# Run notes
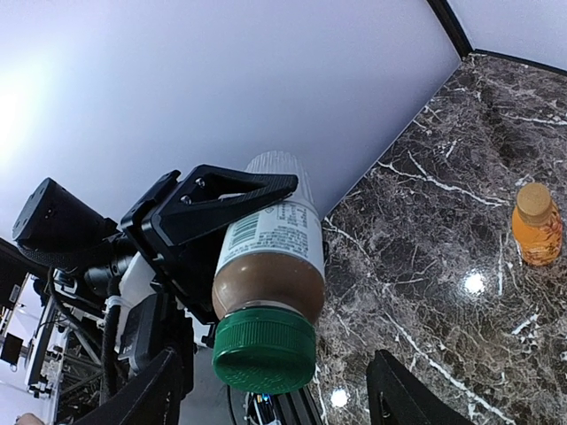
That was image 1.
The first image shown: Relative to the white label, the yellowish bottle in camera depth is farther.
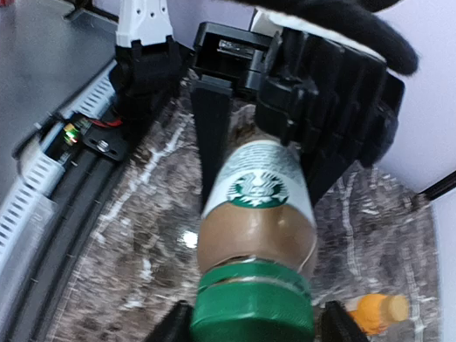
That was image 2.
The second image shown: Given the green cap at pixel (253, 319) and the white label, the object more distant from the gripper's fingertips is the white label.
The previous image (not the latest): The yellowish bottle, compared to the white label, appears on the right side in the image.
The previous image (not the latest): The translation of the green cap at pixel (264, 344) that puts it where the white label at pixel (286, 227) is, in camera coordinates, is 0.01 m right, 0.04 m up and 0.05 m forward.
